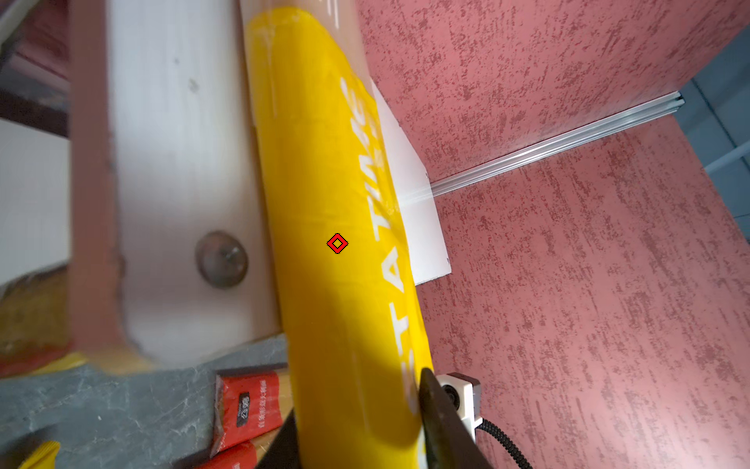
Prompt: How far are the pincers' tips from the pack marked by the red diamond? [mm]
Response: approx. 54 millimeters

